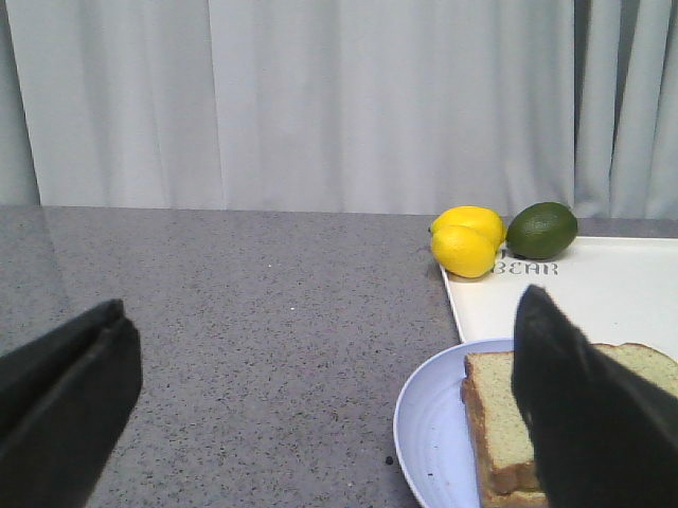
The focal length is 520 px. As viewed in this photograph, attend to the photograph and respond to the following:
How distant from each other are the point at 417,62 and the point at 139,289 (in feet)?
1.501

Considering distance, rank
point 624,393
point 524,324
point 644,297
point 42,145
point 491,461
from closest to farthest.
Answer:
1. point 624,393
2. point 524,324
3. point 491,461
4. point 644,297
5. point 42,145

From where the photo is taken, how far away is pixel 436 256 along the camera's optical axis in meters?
0.585

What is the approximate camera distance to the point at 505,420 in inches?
13.93

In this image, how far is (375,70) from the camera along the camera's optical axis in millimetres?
717

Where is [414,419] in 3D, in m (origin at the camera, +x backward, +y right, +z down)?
(-0.382, 0.055, 0.139)

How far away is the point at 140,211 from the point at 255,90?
26.6cm

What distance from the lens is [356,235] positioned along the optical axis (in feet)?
2.355

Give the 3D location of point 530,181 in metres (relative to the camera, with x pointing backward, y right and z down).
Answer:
(-0.771, 0.281, -0.073)

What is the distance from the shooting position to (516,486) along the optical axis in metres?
0.316

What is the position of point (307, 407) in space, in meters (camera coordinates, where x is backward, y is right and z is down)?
(-0.413, -0.025, 0.141)

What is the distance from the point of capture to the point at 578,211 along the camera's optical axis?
2.555 ft

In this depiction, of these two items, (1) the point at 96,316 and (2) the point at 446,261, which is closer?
(1) the point at 96,316

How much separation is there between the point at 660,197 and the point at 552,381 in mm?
805

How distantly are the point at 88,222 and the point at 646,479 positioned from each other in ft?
2.626

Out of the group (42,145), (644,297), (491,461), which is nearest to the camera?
(491,461)

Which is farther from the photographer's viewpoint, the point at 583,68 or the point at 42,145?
the point at 42,145

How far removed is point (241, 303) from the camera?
556 millimetres

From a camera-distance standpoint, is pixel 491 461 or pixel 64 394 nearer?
pixel 64 394

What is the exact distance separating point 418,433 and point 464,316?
0.175 m

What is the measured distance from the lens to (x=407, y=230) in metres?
0.737

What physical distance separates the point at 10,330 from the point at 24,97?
38.6 centimetres

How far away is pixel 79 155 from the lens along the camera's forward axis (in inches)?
30.61
